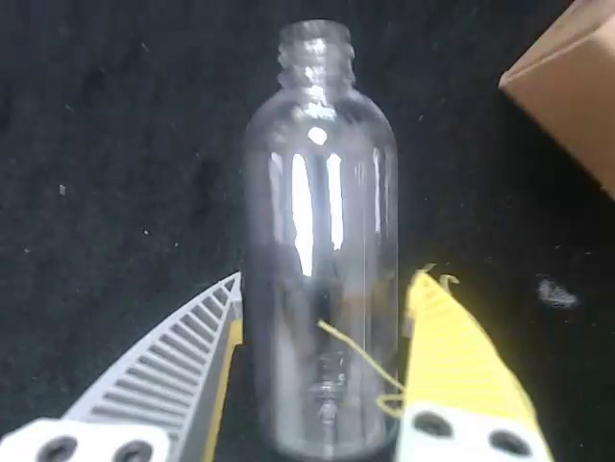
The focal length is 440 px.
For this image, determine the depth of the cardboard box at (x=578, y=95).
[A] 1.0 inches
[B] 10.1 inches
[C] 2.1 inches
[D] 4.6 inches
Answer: [D]
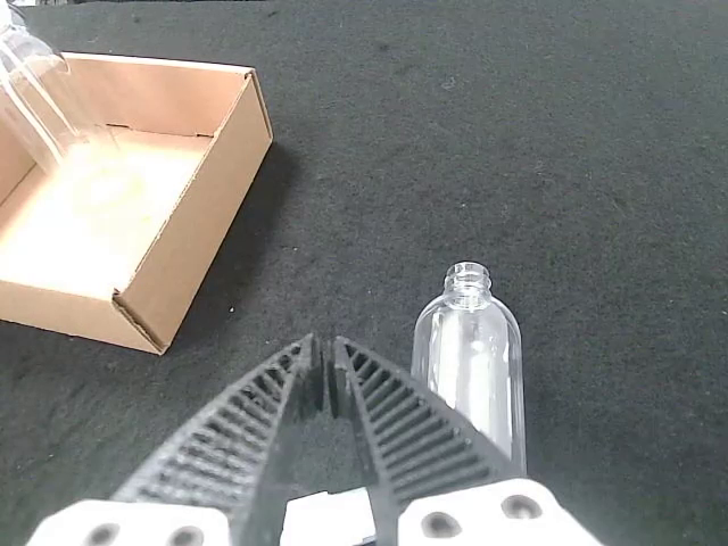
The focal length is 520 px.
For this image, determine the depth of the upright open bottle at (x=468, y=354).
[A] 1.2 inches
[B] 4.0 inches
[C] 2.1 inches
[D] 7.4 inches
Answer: [D]
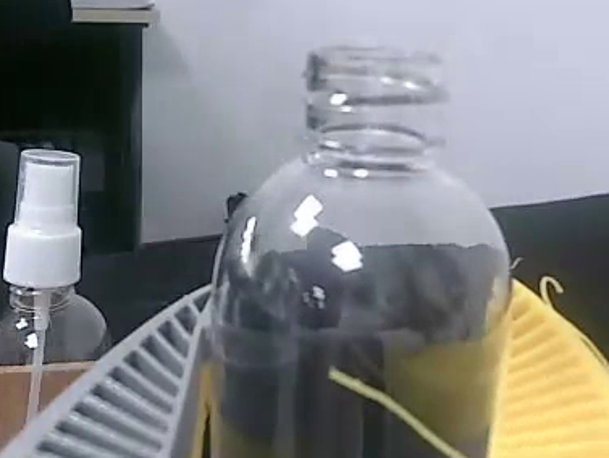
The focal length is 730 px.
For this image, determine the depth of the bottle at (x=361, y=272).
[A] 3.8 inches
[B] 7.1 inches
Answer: [A]
